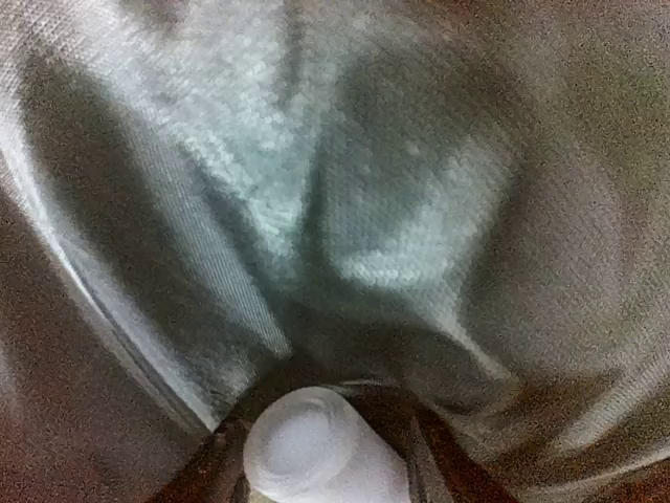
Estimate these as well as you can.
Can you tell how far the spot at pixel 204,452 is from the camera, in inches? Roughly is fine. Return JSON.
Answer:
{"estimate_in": 3}
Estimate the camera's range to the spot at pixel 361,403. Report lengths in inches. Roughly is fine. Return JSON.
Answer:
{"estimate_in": 3}
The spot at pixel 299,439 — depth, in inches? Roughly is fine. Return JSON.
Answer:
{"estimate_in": 3}
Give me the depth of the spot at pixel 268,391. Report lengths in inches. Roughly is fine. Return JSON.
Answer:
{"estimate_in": 4}
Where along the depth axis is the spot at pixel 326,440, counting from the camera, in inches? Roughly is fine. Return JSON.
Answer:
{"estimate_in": 3}
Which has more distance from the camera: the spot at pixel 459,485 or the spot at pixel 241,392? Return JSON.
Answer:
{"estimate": "spot at pixel 241,392"}
